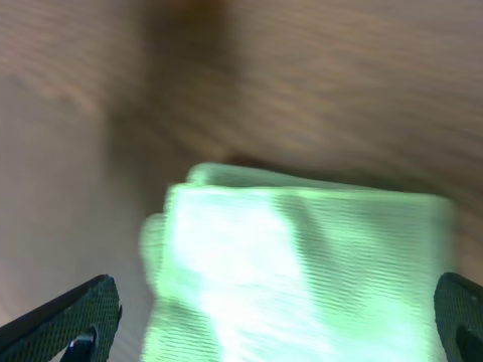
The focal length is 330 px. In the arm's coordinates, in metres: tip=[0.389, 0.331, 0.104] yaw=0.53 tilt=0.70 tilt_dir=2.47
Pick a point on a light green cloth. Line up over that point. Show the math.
Light green cloth: at (296, 262)
Spot straight below the gripper: (311, 281)
Offset right in the image ≈ -0.007 m
Offset up in the image ≈ 0.009 m
Image right, in the arm's axes = (cos(yaw), sin(yaw)) = (cos(0.53), sin(0.53)) = (0.863, 0.506)
Image up, in the arm's axes = (-sin(yaw), cos(yaw)) = (-0.506, 0.863)
Move = offset right × image right + offset up × image up = -0.007 × (0.863, 0.506) + 0.009 × (-0.506, 0.863) = (-0.011, 0.004) m
New position = tip + move = (0.389, 0.331) + (-0.011, 0.004) = (0.378, 0.335) m
Distance to move = √((-0.011)² + 0.004²) = 0.012 m
Lined up before the move (within 0.02 m)? 0.012 < 0.02, so yes
